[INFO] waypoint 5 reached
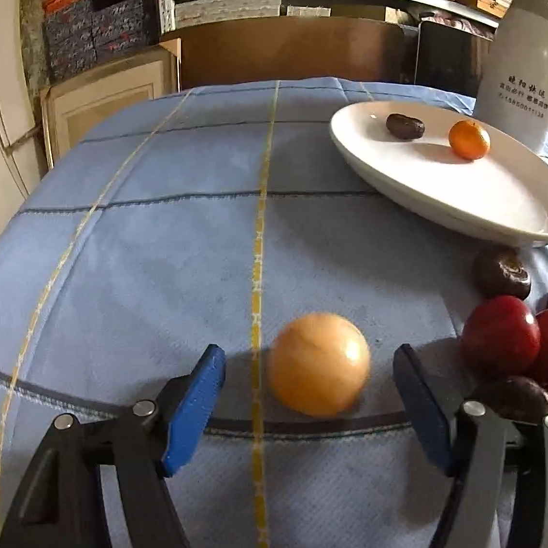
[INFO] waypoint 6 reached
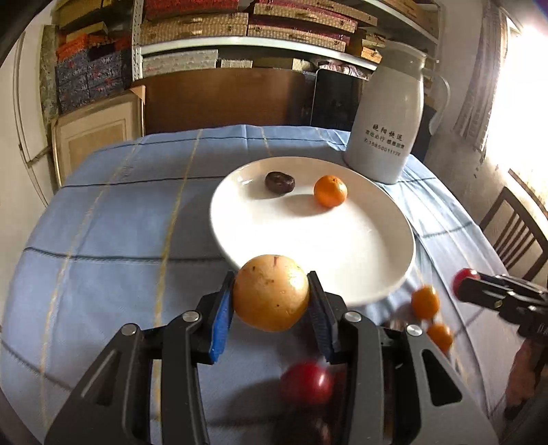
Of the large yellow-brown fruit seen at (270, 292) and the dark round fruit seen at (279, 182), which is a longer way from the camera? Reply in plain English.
The dark round fruit is farther.
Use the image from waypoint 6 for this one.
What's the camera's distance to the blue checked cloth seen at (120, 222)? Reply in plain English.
It's 23.8 cm away.
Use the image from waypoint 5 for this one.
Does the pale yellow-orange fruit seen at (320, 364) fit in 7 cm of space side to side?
Yes.
